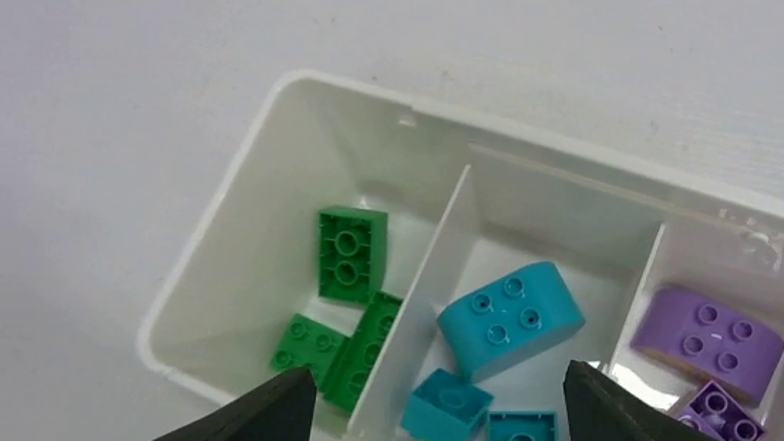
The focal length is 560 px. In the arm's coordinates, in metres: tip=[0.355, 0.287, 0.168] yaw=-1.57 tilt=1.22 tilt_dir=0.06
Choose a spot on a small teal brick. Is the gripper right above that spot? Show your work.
Small teal brick: pixel (447, 407)
Where the gripper would land: (488, 427)
Offset right in the picture ≈ -0.019 m
Offset up in the picture ≈ 0.010 m
Picture right, in the arm's axes = (cos(yaw), sin(yaw)) = (cos(-1.57), sin(-1.57)) = (0.001, -1.000)
Picture up, in the arm's axes = (-sin(yaw), cos(yaw)) = (1.000, 0.001)
Move = offset right × picture right + offset up × picture up = -0.019 × (0.001, -1.000) + 0.010 × (1.000, 0.001) = (0.010, 0.019) m
Goal = tip + move = (0.355, 0.287) + (0.010, 0.019) = (0.365, 0.306) m
Distance to move = √(0.010² + 0.019²) = 0.021 m
Lined up (within 0.02 m)? 0.021 ≥ 0.02, so no
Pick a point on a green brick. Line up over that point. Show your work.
Green brick: pixel (352, 232)
Where the gripper would land: (488, 427)
Offset right in the picture ≈ -0.067 m
Offset up in the picture ≈ 0.099 m
Picture right, in the arm's axes = (cos(yaw), sin(yaw)) = (cos(-1.57), sin(-1.57)) = (0.001, -1.000)
Picture up, in the arm's axes = (-sin(yaw), cos(yaw)) = (1.000, 0.001)
Move = offset right × picture right + offset up × picture up = -0.067 × (0.001, -1.000) + 0.099 × (1.000, 0.001) = (0.099, 0.067) m
Goal = tip + move = (0.355, 0.287) + (0.099, 0.067) = (0.454, 0.354) m
Distance to move = √(0.099² + 0.067²) = 0.120 m
Lined up to begin with (within 0.02 m)? 0.120 ≥ 0.02, so no
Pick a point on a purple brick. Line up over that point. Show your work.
Purple brick: pixel (690, 332)
Where the gripper would land: (488, 427)
Offset right in the picture ≈ 0.093 m
Offset up in the picture ≈ 0.040 m
Picture right, in the arm's axes = (cos(yaw), sin(yaw)) = (cos(-1.57), sin(-1.57)) = (0.001, -1.000)
Picture up, in the arm's axes = (-sin(yaw), cos(yaw)) = (1.000, 0.001)
Move = offset right × picture right + offset up × picture up = 0.093 × (0.001, -1.000) + 0.040 × (1.000, 0.001) = (0.040, -0.093) m
Goal = tip + move = (0.355, 0.287) + (0.040, -0.093) = (0.395, 0.194) m
Distance to move = √(0.040² + (-0.093)²) = 0.101 m
Lined up to begin with (within 0.02 m)? 0.101 ≥ 0.02, so no
